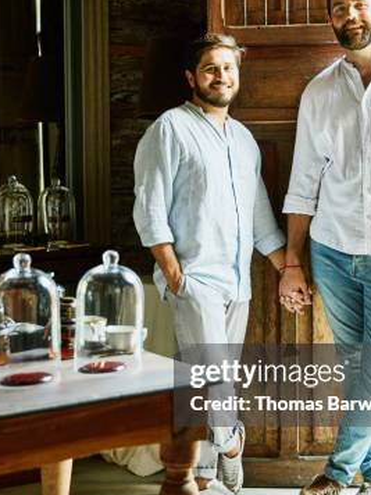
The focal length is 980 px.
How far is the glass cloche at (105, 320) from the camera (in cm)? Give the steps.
Edges: (109, 250), (109, 373)
Physical size across the view ≈ 31.1 cm
Size in pixels = 373 - 250 = 123 px
Depth = focal length · physical size / size in pixels = 980 · 31.1 / 123 = 247.8 cm
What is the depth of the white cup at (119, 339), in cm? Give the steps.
Edges: (105, 339), (136, 339)
Physical size across the view ≈ 7.7 cm
Size in pixels = 136 - 105 = 31 px
Depth = focal length · physical size / size in pixels = 980 · 7.7 / 31 = 243.4 cm
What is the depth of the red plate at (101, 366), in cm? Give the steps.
Edges: (79, 367), (124, 365)
Physical size across the view ≈ 10.8 cm
Size in pixels = √((124 - 79)² + (367 - 365)²) = 45 px
Depth = focal length · physical size / size in pixels = 980 · 10.8 / 45 = 235.2 cm
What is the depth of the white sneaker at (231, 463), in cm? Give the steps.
Edges: (239, 420), (236, 494)
Physical size across the view ≈ 28.9 cm
Size in pixels = √((239 - 236)² + (494 - 420)²) = 74 px
Depth = focal length · physical size / size in pixels = 980 · 28.9 / 74 = 382.7 cm
